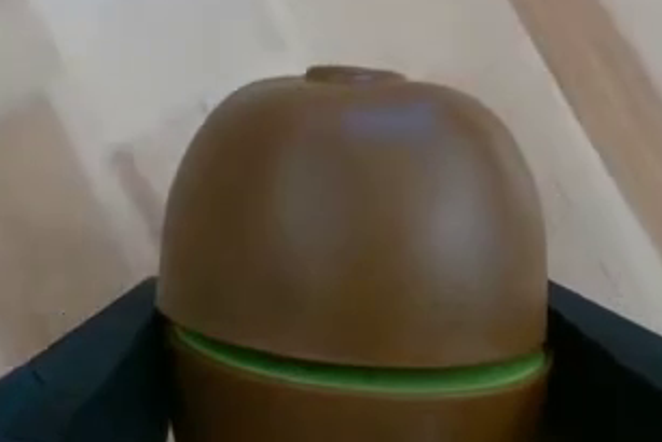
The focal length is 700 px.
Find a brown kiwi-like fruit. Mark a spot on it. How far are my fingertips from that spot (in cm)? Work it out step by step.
Where the fingertips would meet: at (351, 307), depth ≈ 10.9 cm
Brown kiwi-like fruit: at (350, 283), depth ≈ 7.8 cm
Forward = object depth - fingertip depth = 7.8 - 10.9 = -3.1 cm
Right of the fingertips ≈ -0.3 cm
Down from the fingertips ≈ -0.8 cm
Total distance = √(forward² + right² + down²) = √((-3.1)² + (-0.3)² + (-0.8)²) = 3.2 cm
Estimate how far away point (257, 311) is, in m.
0.08
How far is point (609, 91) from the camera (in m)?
0.14
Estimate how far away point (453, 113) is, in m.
0.09
